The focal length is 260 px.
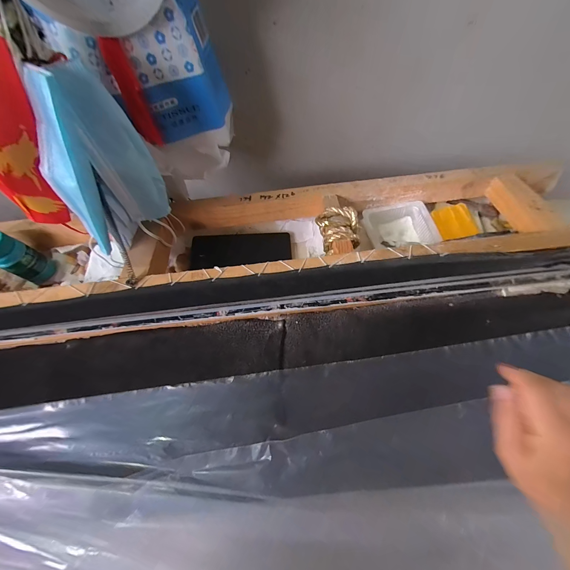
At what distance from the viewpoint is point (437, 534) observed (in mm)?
291

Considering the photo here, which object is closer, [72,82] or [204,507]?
[72,82]

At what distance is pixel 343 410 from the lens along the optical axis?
0.320 meters

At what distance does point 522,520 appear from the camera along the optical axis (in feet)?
0.943

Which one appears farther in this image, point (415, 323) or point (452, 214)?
point (452, 214)

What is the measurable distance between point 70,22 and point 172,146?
5.11 inches

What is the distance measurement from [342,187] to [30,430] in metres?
0.538

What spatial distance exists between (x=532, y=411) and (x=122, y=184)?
482 millimetres

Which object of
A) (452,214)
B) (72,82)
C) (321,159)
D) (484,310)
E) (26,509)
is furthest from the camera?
(321,159)

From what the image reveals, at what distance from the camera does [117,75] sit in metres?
0.278

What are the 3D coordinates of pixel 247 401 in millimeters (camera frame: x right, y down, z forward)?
(-49, 151, 332)

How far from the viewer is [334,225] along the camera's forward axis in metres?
0.346

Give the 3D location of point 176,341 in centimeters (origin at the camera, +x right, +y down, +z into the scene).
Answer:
(-15.7, 8.2, 36.9)

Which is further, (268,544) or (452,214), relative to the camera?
(452,214)

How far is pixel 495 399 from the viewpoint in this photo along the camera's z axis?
0.268 m

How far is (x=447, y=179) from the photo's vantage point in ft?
1.325

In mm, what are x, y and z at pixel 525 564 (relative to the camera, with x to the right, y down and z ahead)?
(263, 306, 280)

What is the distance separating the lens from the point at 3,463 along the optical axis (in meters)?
0.308

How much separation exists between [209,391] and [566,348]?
1.551ft

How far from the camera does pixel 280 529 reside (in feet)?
0.926

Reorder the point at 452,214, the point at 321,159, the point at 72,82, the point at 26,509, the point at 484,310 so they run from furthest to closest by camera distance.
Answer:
1. the point at 321,159
2. the point at 452,214
3. the point at 484,310
4. the point at 26,509
5. the point at 72,82

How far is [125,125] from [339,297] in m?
0.322

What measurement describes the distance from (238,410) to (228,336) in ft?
0.318
